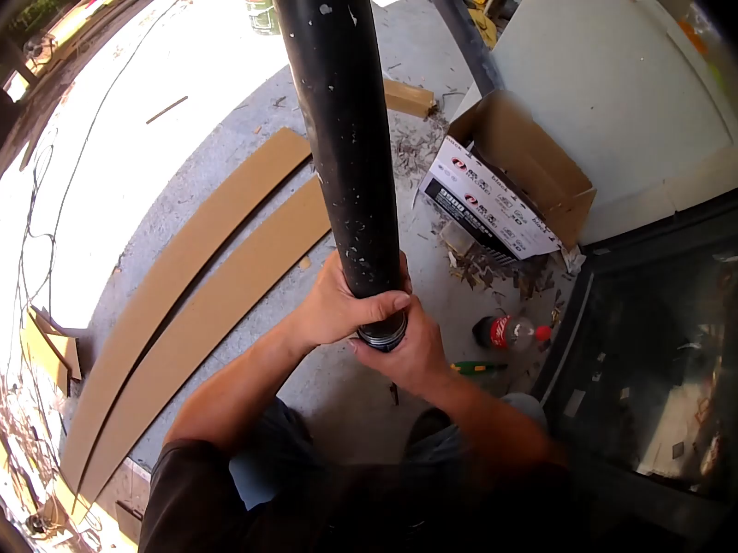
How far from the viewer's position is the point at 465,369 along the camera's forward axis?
770 millimetres

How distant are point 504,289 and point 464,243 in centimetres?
19.7

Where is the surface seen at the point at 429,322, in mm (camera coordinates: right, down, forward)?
(73, 55, 336)

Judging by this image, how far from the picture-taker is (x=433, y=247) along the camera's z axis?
0.82m

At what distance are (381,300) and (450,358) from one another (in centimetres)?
61.6

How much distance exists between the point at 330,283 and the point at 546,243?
1.748 ft

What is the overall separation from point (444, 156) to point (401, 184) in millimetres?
245

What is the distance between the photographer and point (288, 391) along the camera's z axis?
722 millimetres

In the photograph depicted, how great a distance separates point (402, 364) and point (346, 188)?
0.22m

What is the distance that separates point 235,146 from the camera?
0.80 metres

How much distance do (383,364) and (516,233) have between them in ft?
1.69

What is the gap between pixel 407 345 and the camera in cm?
32.0

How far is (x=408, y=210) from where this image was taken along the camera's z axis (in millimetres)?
830

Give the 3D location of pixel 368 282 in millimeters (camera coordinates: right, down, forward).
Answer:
(0, 5, 243)

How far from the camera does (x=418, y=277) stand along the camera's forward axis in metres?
0.80

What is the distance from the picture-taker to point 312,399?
2.347 ft

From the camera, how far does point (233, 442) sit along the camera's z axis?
26.9 cm

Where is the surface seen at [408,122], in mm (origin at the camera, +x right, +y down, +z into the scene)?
(139, -530, 879)
